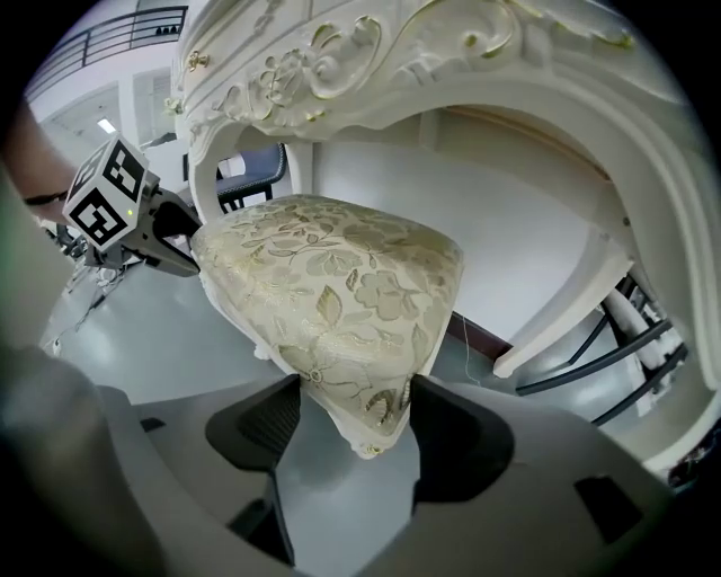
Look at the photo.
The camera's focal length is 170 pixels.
stool position in the image: column 337, row 281
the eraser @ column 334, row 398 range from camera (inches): no eraser in this image
closest to lens, the spot at pixel column 236, row 265 or the spot at pixel column 509, row 225: spot at pixel column 236, row 265
the spot at pixel column 482, row 314 camera distance (inches): 18.8
